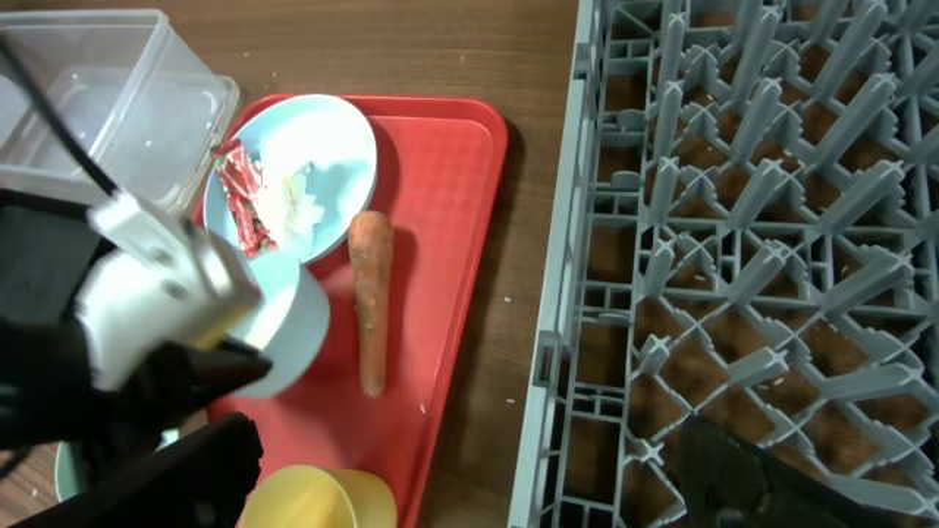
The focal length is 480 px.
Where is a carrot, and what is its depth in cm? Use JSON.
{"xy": [370, 228], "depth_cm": 37.5}
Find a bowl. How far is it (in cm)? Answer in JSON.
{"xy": [311, 129], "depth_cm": 46.9}
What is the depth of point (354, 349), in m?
0.383
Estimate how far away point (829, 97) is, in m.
0.331
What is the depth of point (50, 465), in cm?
43.2
